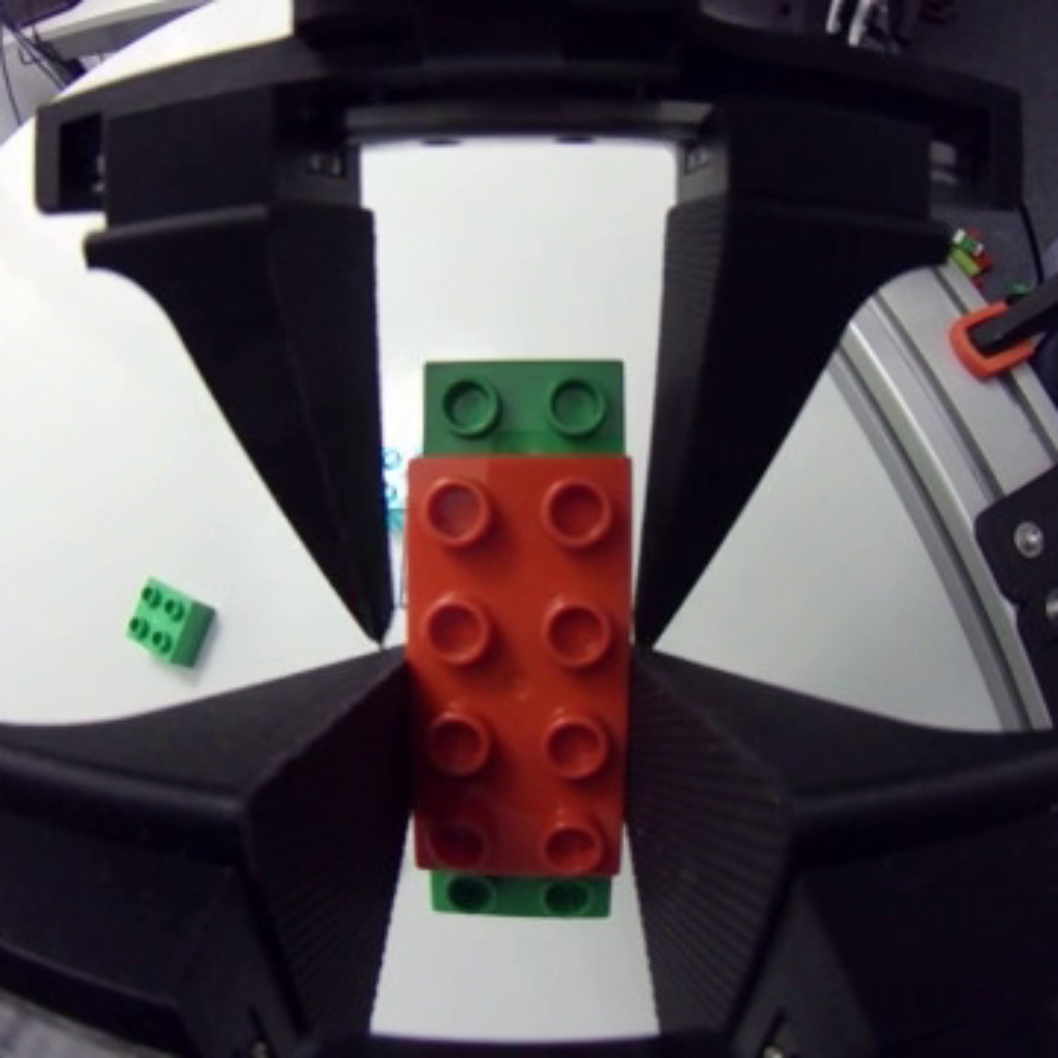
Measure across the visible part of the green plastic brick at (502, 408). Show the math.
Real span ~ 3.0 cm
Opposite edges: (424, 408), (621, 408)
Apparent span = 621 - 424 = 197 px
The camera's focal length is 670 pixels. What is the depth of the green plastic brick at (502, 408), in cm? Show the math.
Depth = focal length * real span / apparent span = 670 * 3.0 / 197 = 10.2 cm
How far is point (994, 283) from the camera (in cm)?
107.3
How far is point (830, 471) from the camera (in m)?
0.266
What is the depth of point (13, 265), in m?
0.433
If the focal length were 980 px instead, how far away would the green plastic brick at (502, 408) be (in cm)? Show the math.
Depth = focal length * real span / apparent span = 980 * 3.0 / 197 = 14.9 cm
